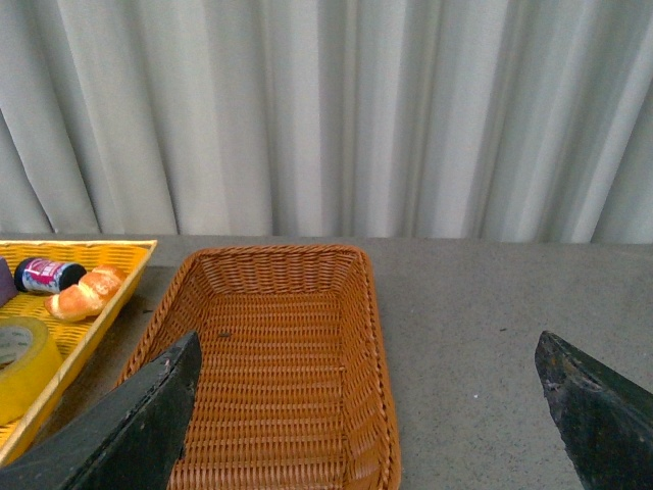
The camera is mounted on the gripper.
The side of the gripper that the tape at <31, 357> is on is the left.
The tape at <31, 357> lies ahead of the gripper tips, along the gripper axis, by 8 in.
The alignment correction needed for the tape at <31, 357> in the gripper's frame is 11 in to the left and 8 in down.
